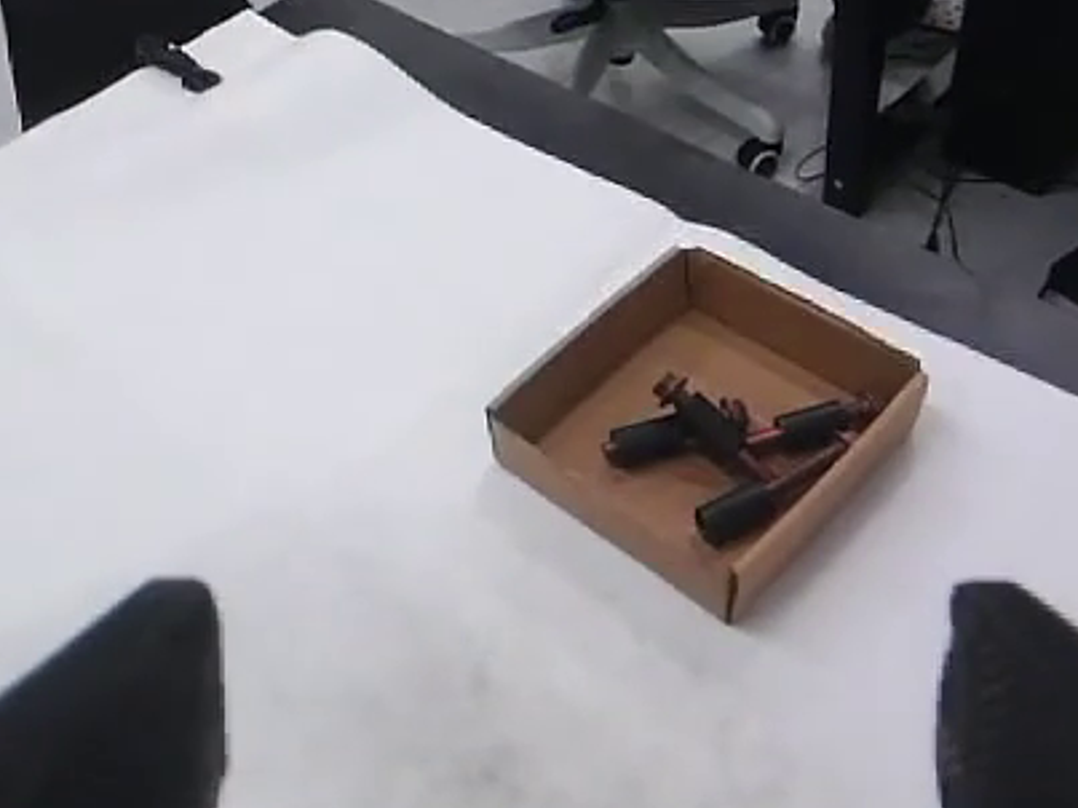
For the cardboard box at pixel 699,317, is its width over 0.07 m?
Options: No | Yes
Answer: Yes
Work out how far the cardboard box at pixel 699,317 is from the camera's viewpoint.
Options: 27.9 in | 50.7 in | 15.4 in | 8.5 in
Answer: 27.9 in
